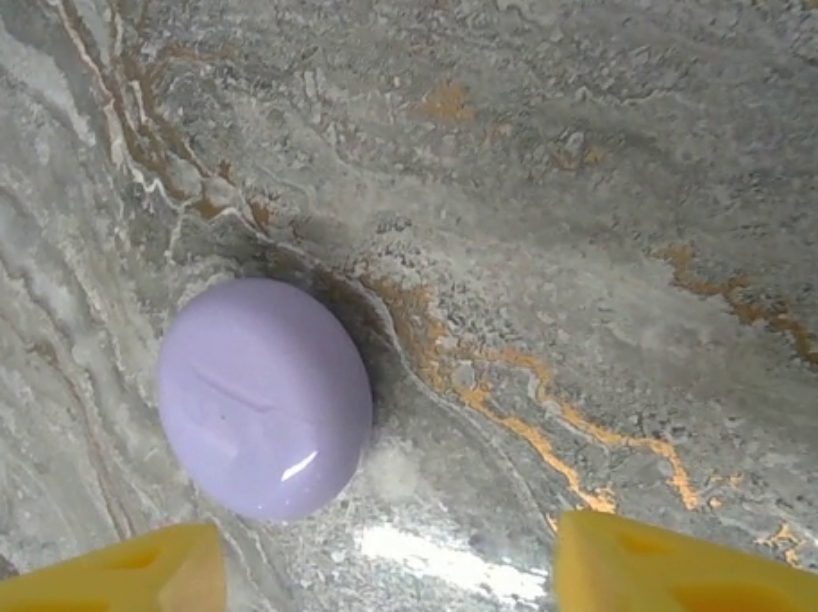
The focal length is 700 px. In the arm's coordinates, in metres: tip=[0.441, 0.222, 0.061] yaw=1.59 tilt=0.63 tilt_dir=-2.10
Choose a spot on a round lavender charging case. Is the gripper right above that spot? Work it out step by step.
Round lavender charging case: at (264, 385)
Spot straight below the gripper: (507, 447)
Error right in the image ≈ -0.039 m
Error up in the image ≈ 0.013 m
Image right, in the arm's axes = (cos(yaw), sin(yaw)) = (cos(1.59), sin(1.59)) = (-0.019, 1.000)
Image up, in the arm's axes = (-sin(yaw), cos(yaw)) = (-1.000, -0.019)
Move = error right × image right + error up × image up = -0.039 × (-0.019, 1.000) + 0.013 × (-1.000, -0.019) = (-0.012, -0.039) m
Target = tip + move = (0.441, 0.222) + (-0.012, -0.039) = (0.429, 0.183) m
Length of the move = √((-0.012)² + (-0.039)²) = 0.041 m
Lined up (within 0.02 m)? 0.041 ≥ 0.02, so no
